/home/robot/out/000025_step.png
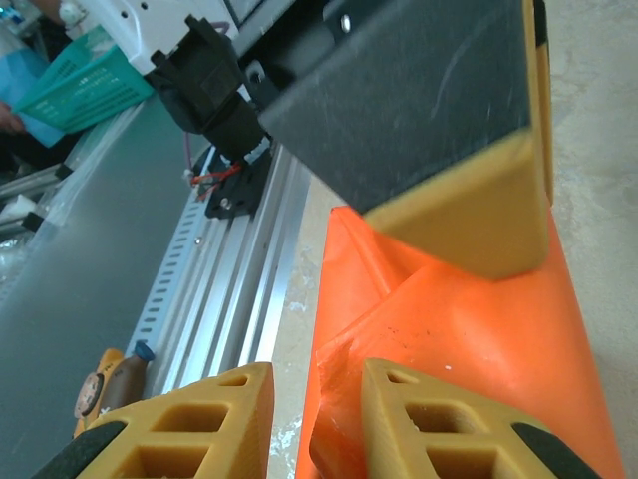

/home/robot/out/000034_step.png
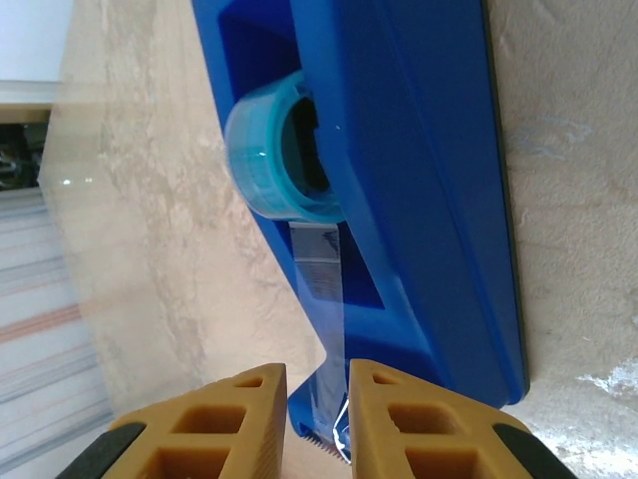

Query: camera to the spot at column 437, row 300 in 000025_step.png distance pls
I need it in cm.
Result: about 10.2 cm
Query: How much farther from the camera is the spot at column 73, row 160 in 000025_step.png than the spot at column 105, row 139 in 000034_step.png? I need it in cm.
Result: 37.2 cm
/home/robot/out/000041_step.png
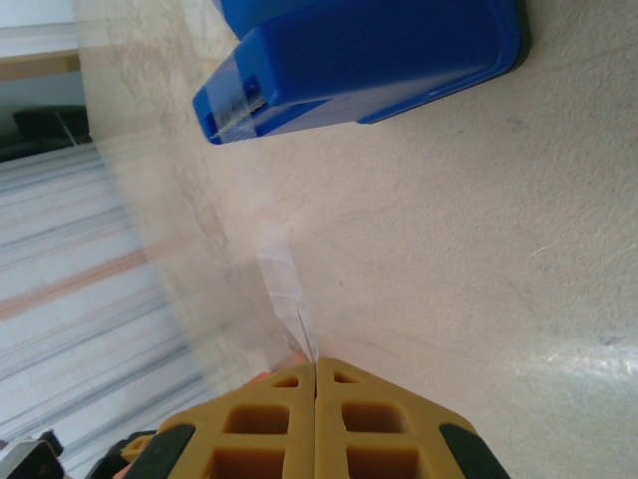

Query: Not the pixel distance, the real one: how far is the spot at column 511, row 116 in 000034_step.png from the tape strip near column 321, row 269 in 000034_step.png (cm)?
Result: about 7.6 cm
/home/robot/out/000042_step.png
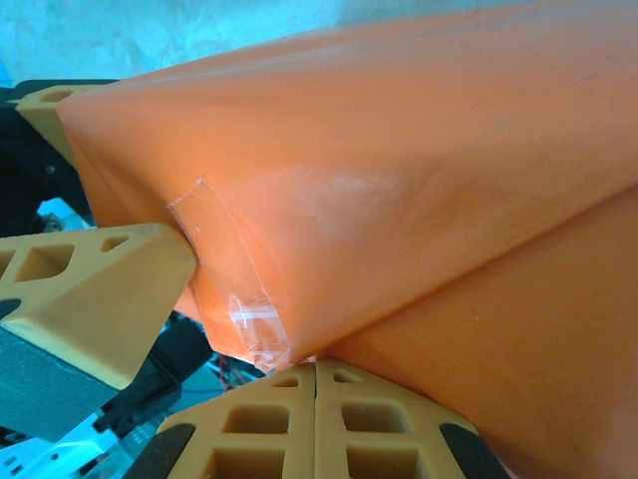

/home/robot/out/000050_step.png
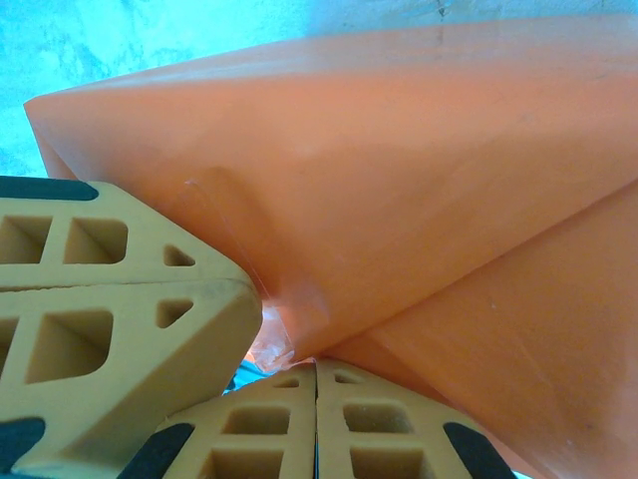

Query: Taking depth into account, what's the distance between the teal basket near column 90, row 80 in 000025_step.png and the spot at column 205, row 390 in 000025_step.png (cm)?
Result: about 81.6 cm
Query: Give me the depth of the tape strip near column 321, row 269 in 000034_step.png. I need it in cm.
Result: about 11.5 cm
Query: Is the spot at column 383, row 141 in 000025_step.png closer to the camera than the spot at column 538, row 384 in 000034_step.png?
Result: yes
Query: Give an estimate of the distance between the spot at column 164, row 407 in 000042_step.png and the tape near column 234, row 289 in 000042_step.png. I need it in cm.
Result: about 38.4 cm
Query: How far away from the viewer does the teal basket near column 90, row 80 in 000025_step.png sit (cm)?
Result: about 71.6 cm
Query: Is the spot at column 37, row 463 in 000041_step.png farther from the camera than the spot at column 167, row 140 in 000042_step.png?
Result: yes
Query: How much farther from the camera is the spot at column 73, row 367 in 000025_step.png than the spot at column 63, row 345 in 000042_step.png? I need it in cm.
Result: 34.2 cm
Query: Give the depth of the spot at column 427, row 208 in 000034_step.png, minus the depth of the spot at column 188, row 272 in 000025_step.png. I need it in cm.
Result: -31.8 cm
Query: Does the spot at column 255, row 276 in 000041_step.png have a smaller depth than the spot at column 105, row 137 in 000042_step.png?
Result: no
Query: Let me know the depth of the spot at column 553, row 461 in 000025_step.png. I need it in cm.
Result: about 5.5 cm
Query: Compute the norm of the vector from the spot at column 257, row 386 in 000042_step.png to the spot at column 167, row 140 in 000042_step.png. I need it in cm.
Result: about 5.7 cm
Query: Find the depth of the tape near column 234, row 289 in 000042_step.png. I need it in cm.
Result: about 9.4 cm
